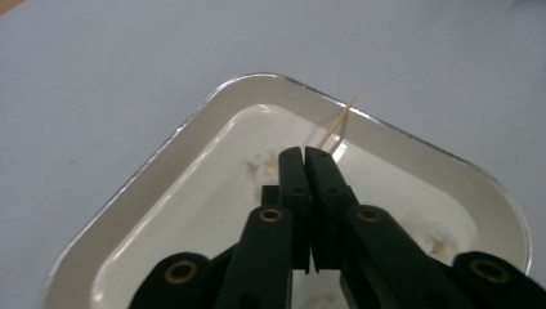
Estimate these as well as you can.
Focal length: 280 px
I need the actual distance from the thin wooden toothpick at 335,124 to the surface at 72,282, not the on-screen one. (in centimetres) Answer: 13.8 centimetres
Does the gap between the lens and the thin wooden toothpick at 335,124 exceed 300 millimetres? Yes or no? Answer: no
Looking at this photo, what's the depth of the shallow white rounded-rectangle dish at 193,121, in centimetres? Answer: 14.1 centimetres
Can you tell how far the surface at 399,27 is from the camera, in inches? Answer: 7.3 inches
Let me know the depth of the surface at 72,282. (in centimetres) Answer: 11.6 centimetres
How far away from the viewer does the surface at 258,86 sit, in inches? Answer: 6.0 inches
